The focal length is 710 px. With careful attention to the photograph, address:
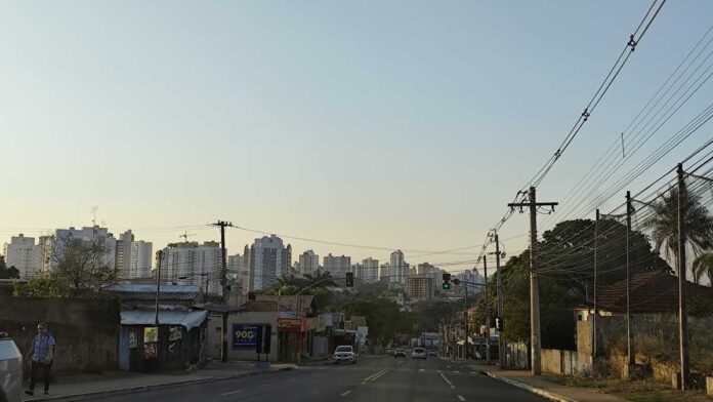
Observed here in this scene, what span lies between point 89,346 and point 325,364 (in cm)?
3407

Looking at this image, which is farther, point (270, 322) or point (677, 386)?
point (270, 322)

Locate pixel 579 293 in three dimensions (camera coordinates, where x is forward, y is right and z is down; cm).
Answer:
(6525, 2052, 854)

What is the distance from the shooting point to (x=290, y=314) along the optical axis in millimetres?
70375

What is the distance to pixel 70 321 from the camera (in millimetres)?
29531

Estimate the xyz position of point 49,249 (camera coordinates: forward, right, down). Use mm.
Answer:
(60094, -26020, 4127)

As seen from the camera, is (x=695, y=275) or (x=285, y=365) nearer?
(x=695, y=275)

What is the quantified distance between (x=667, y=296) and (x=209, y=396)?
123 feet

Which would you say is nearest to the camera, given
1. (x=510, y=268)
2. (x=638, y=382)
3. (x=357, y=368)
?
(x=638, y=382)

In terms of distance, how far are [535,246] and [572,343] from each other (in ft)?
53.8

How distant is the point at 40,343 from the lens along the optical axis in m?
20.0

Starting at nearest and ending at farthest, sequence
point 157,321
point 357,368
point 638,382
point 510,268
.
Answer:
point 638,382 < point 157,321 < point 357,368 < point 510,268

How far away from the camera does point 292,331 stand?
67.8m

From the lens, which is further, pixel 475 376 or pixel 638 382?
pixel 475 376

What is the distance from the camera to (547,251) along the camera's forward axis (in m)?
43.5

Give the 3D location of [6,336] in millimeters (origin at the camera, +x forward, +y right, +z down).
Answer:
(10984, -5423, 2104)

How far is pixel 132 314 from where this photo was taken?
44562 mm

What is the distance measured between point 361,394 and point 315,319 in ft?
186

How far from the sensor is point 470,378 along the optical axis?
3772 centimetres

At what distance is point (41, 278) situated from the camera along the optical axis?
46312 millimetres

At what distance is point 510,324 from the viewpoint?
5434 cm

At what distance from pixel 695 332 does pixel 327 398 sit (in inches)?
736

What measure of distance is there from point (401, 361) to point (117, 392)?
51.9 meters
